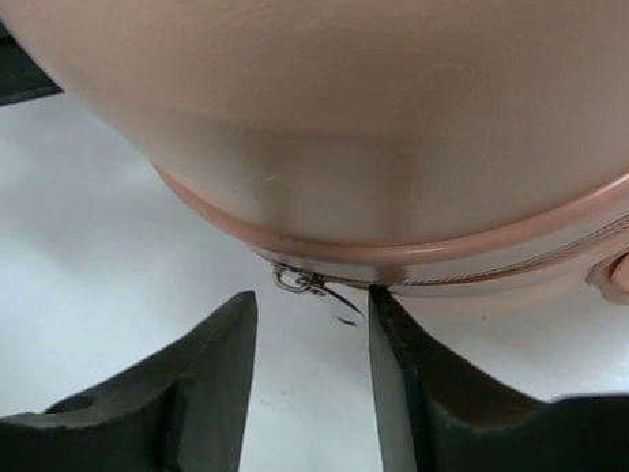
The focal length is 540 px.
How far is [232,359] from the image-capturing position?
0.11 meters

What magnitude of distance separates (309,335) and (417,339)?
15.7 centimetres

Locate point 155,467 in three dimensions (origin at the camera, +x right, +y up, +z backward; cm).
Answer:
(-2.0, -2.9, -6.7)

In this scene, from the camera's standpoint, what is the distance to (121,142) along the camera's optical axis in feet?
1.15

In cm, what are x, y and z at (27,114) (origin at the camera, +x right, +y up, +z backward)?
(-20.8, 8.8, -39.4)

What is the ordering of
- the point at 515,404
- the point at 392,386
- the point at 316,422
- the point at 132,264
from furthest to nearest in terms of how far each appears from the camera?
the point at 132,264 → the point at 316,422 → the point at 392,386 → the point at 515,404

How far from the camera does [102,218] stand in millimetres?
332

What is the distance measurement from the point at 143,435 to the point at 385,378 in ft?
0.19

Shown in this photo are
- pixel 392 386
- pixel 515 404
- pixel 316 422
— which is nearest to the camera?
pixel 515 404

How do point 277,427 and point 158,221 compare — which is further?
point 158,221

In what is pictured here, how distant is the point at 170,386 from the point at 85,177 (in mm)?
301

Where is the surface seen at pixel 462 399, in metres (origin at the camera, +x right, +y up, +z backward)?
(0.021, -0.023, -0.075)

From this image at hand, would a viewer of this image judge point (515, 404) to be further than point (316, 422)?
No

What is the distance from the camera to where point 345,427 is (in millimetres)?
237

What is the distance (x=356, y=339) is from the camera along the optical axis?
0.815 ft

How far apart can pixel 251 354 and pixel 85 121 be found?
0.29 metres

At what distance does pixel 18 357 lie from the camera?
1.046 ft

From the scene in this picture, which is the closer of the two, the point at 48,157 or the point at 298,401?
the point at 298,401

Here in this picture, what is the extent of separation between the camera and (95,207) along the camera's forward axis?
13.27 inches

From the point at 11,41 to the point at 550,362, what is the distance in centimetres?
24.7

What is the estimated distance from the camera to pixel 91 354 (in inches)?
11.82

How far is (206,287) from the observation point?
28.8 centimetres
